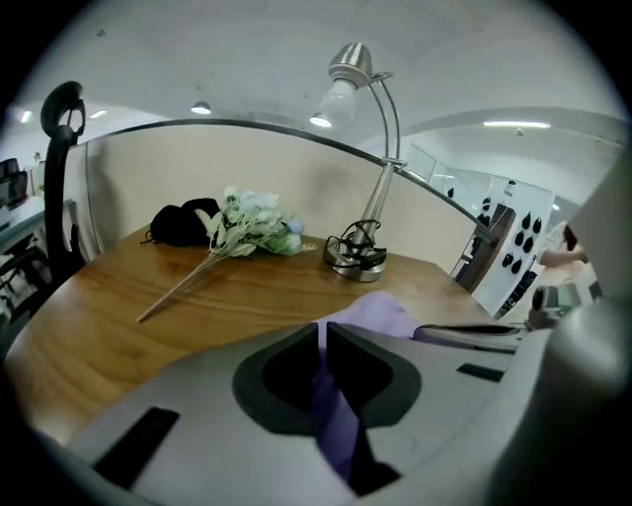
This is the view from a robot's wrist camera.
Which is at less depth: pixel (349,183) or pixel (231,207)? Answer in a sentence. It's pixel (231,207).
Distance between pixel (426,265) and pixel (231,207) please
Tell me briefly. Straight line: 65.5 cm.
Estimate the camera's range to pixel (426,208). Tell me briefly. Depth: 44.6 cm.
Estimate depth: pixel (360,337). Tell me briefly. Somewhere near 7.9 cm.
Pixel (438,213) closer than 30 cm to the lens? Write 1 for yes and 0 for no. 0
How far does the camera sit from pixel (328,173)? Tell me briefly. Depth: 36.3 cm.
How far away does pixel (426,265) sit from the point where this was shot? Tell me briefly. Somewhere near 51.1 cm.
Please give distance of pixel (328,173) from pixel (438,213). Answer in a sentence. I get 44.1 cm.
